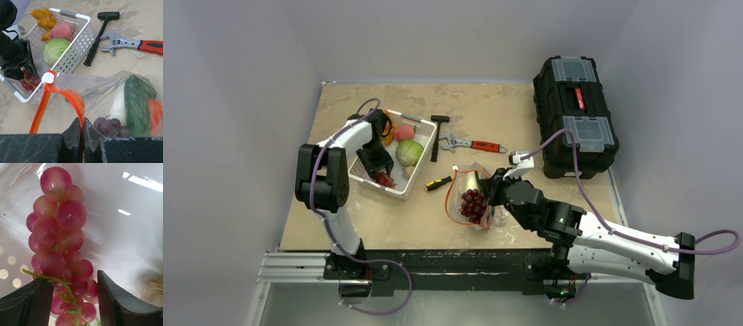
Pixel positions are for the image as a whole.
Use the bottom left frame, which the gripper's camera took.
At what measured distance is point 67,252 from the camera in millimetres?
119

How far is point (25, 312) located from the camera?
71 millimetres

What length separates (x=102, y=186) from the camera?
0.110 metres

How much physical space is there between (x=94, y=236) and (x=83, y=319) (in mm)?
73

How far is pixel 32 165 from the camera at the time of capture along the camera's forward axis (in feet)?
0.355

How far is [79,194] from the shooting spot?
10.9cm

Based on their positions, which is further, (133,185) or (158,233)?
(158,233)

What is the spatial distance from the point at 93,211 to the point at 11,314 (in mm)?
91

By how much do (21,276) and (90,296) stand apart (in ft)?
0.222

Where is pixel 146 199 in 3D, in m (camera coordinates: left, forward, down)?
(-0.046, 0.113, -0.032)

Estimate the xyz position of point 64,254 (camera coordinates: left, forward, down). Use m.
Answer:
(0.012, 0.118, 0.007)

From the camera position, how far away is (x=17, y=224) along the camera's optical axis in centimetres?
14.2

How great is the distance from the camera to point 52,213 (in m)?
0.106

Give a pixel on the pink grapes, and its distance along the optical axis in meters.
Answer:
[60,230], 0.105 meters

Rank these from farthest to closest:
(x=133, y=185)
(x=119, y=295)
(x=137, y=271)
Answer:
1. (x=137, y=271)
2. (x=133, y=185)
3. (x=119, y=295)

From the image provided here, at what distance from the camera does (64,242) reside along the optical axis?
110 millimetres

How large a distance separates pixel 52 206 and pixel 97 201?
34 millimetres

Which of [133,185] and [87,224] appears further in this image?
[87,224]
